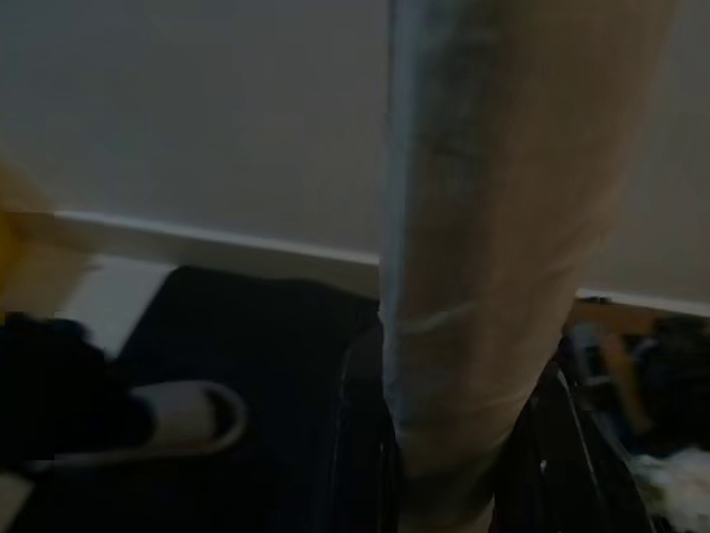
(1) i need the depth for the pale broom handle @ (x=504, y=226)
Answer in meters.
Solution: Somewhere near 0.060 m.
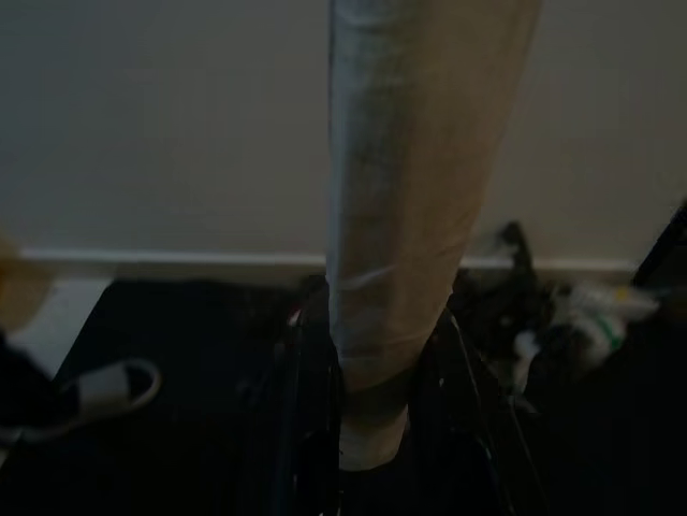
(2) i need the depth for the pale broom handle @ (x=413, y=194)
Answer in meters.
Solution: Somewhere near 0.056 m.
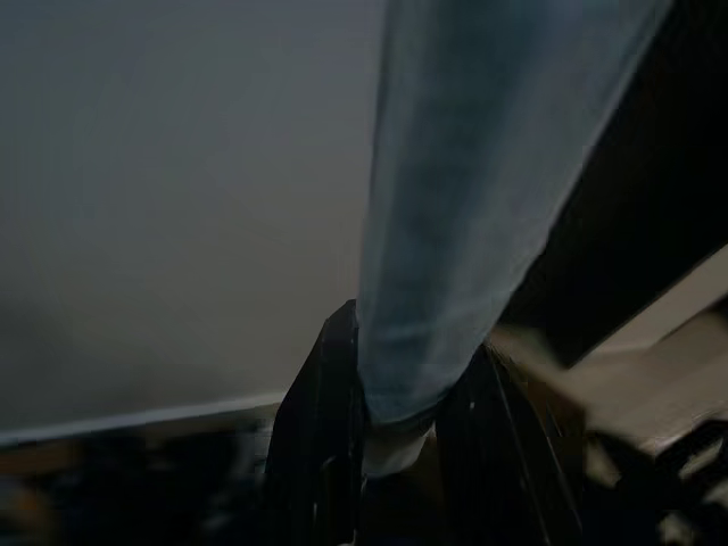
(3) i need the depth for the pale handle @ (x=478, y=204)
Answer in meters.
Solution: Somewhere near 0.057 m.
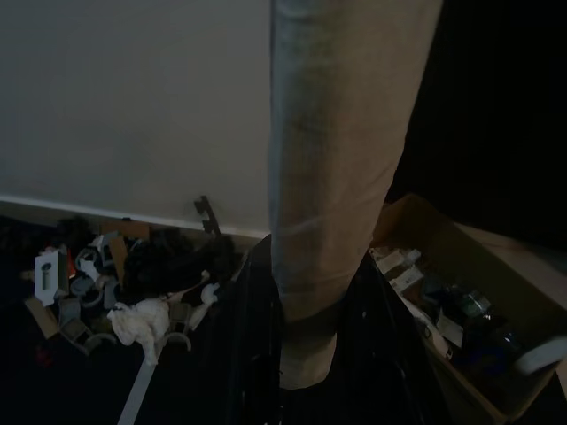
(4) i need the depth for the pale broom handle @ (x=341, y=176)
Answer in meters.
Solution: Somewhere near 0.057 m.
